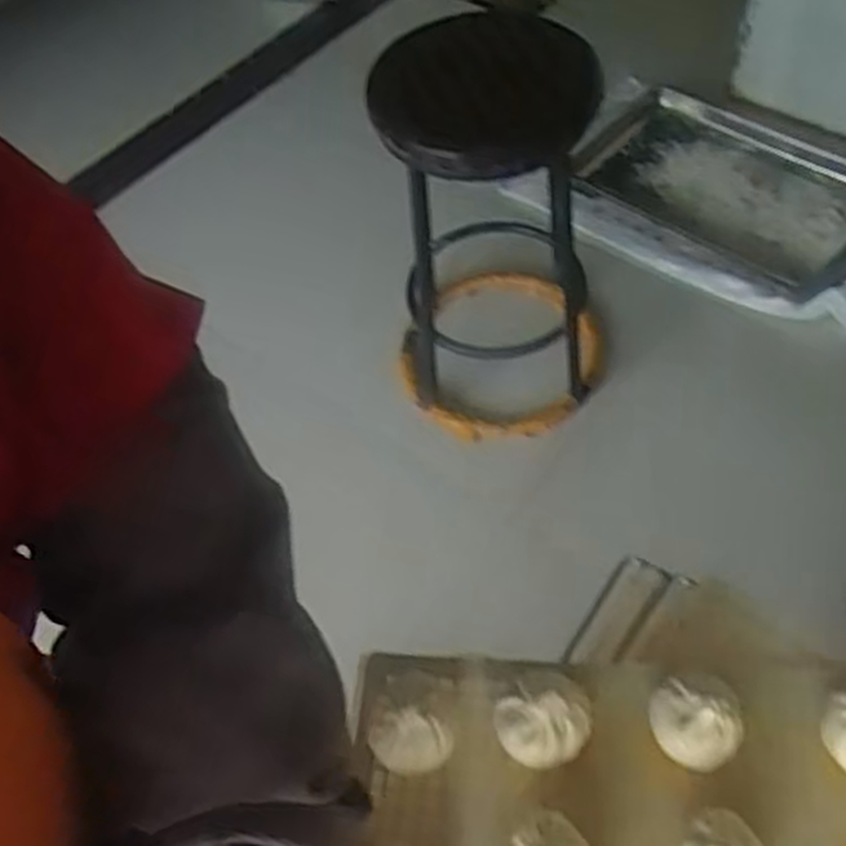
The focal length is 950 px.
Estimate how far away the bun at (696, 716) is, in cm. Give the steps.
Edges: (698, 672), (698, 771)
Real size ≈ 6.1 cm
Apparent size = 771 - 672 = 99 px
Distance = focal length × real size / apparent size = 950 × 6.1 / 99 = 58.5 cm
